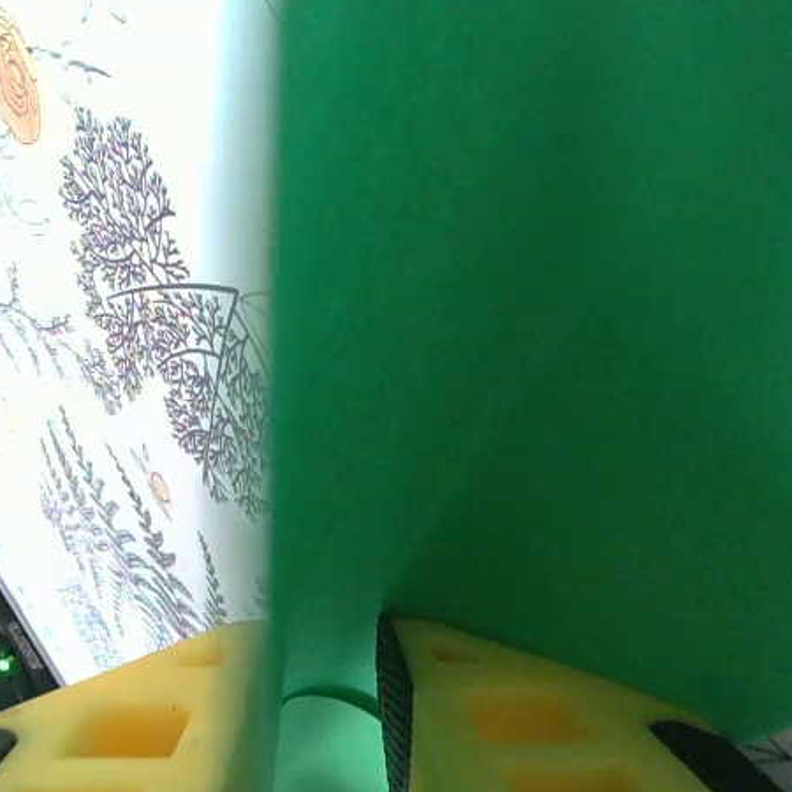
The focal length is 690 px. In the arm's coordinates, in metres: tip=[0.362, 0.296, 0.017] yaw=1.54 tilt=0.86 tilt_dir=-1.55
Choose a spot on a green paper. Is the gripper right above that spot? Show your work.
Green paper: pixel (565, 317)
Where the gripper would land: (349, 636)
Offset right in the image: about 0.021 m
Offset up in the image: about 0.052 m
Image right, in the arm's axes = (cos(yaw), sin(yaw)) = (cos(1.54), sin(1.54)) = (0.031, 1.000)
Image up, in the arm's axes = (-sin(yaw), cos(yaw)) = (-1.000, 0.031)
Move = offset right * image right + offset up * image up = 0.021 * (0.031, 1.000) + 0.052 * (-1.000, 0.031) = (-0.051, 0.023) m
Goal = tip + move = (0.362, 0.296) + (-0.051, 0.023) = (0.311, 0.319) m
Distance to move = sqrt((-0.051)^2 + 0.023^2) = 0.056 m
Lined up (within 0.02 m)? 0.056 >= 0.02, so no
